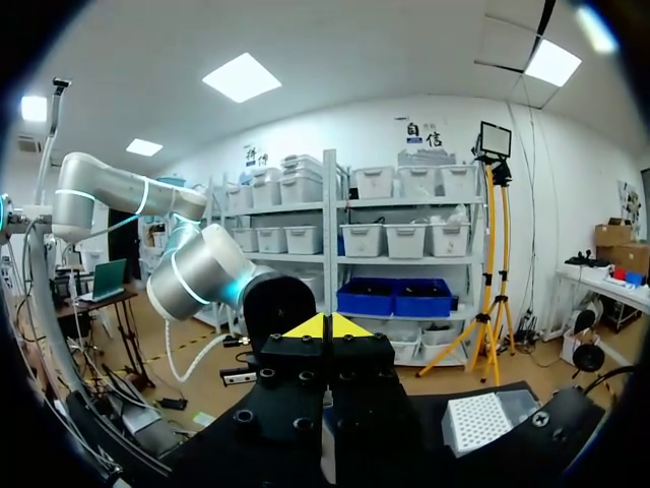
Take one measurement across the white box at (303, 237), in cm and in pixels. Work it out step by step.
Real size ≈ 22.8 cm
Edge pixels: (303, 226), (303, 253)
Apparent size = 253 - 226 = 27 px
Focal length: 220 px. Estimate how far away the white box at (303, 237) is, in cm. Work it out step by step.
Depth = focal length × real size / apparent size = 220 × 22.8 / 27 = 185.8 cm
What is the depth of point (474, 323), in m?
1.157
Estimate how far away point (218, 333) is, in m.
2.063
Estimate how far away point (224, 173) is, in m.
2.023
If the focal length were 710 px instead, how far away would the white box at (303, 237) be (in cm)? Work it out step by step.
Depth = focal length × real size / apparent size = 710 × 22.8 / 27 = 599.6 cm
